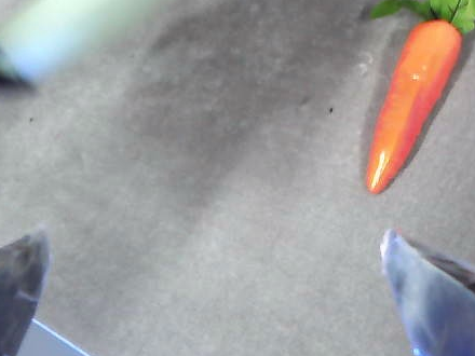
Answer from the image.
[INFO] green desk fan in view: 0
[INFO] carrot in frame: 1
